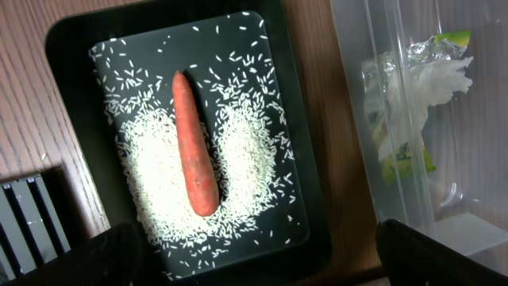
Moving straight along its axis, the tool tip reaches the level of the carrot after 13.5 cm.
The move that takes the tool tip to the black tray at (80, 31), in its own frame, is 14.4 cm left, 6.2 cm up and 15.9 cm forward.
In this image, the carrot sits on the gripper's left.
